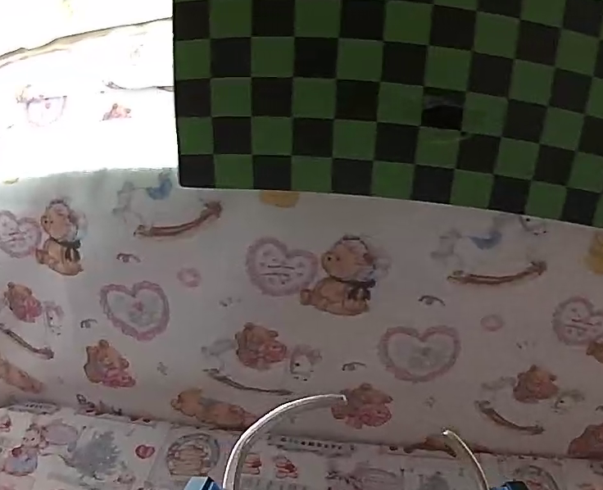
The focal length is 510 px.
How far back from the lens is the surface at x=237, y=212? approx. 197 millimetres
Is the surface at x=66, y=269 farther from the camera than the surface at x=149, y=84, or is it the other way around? the surface at x=149, y=84
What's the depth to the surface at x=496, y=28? approx. 132 millimetres
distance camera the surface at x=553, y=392 approx. 211 millimetres
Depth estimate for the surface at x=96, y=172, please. approx. 201 millimetres
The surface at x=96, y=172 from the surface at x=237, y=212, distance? approx. 65 millimetres
